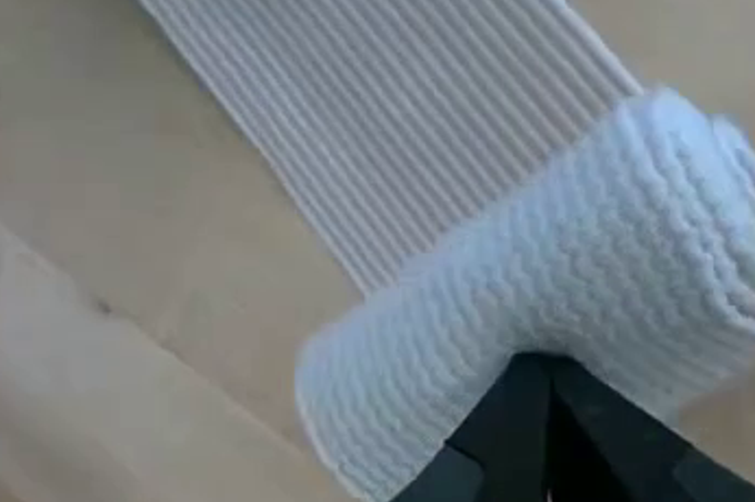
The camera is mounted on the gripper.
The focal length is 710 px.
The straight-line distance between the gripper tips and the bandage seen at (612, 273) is 2.0 centimetres.
